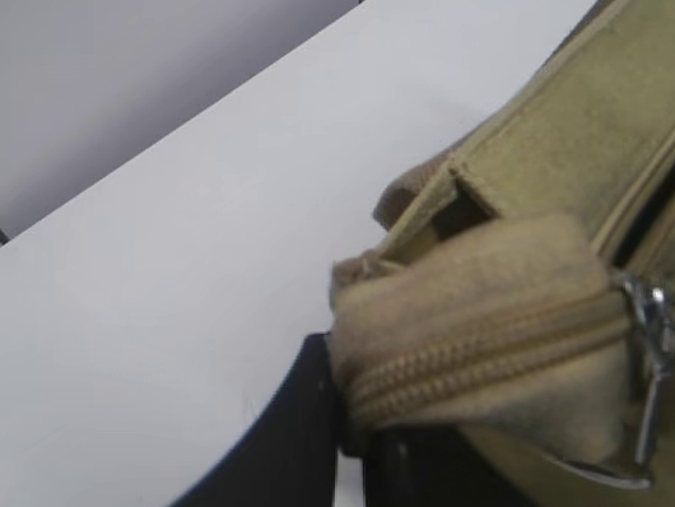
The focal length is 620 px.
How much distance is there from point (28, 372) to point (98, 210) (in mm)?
112

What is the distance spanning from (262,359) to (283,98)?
0.206m

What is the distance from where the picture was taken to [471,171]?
14.6cm

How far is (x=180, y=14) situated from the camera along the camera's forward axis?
0.431m

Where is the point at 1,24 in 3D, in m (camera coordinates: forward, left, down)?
(0.350, 0.189, -0.129)

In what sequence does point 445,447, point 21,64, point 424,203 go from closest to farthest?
point 445,447 → point 424,203 → point 21,64

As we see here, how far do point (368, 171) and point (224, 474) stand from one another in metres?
0.334

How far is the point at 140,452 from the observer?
12.27 inches

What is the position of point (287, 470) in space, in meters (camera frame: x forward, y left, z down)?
(0.076, 0.006, 0.026)

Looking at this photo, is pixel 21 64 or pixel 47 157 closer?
pixel 21 64

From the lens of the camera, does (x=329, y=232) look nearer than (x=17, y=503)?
No

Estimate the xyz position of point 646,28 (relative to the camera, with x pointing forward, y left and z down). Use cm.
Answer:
(16.9, -8.4, -6.1)

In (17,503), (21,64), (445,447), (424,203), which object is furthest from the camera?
(21,64)

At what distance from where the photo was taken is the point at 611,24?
0.550ft

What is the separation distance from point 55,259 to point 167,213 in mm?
72

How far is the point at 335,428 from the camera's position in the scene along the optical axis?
0.090 m

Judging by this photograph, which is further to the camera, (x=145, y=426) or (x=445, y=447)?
(x=145, y=426)

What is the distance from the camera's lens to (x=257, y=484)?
7.3 cm

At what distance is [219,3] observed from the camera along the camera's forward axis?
44.9 centimetres

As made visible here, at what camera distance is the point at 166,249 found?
0.383 m

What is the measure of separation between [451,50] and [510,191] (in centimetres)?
34.2

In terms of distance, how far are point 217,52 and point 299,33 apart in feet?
0.283

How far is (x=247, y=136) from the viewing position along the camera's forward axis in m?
0.432
